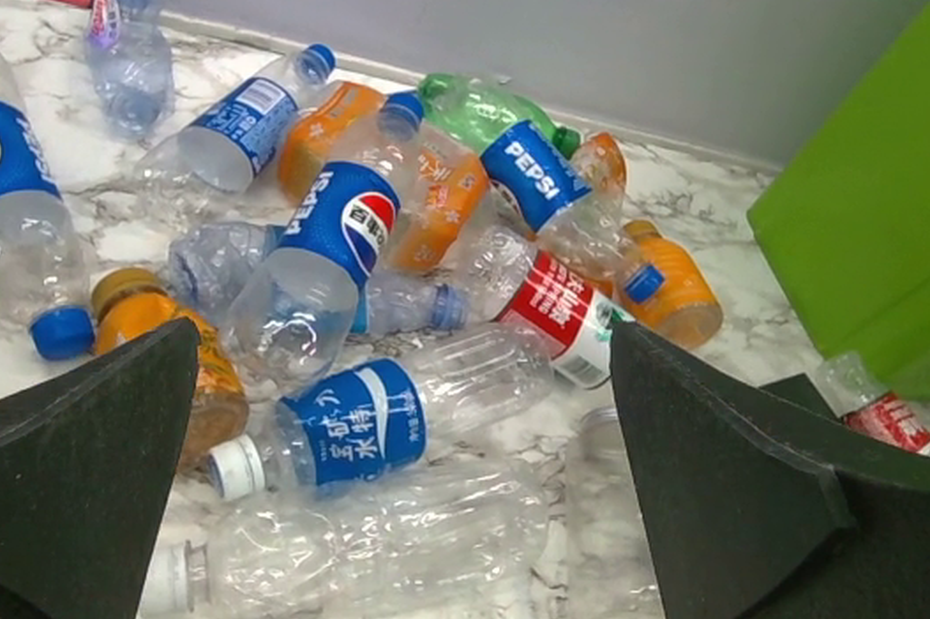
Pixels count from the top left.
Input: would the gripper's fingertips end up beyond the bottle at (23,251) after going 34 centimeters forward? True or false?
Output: true
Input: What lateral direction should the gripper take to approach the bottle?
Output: left
